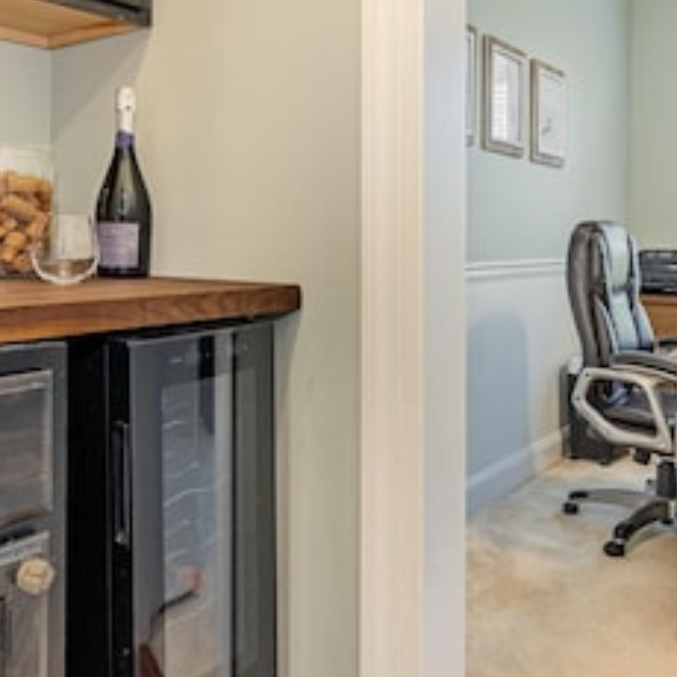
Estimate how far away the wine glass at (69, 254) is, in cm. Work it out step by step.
Endpoints: (64, 212), (64, 286)
True span ≈ 11.0 cm
Span in the image = 286 - 212 = 74 px
Focal length ≈ 800 px
Depth = focal length * true span / span in the image = 800 * 11.0 / 74 = 118.9 cm
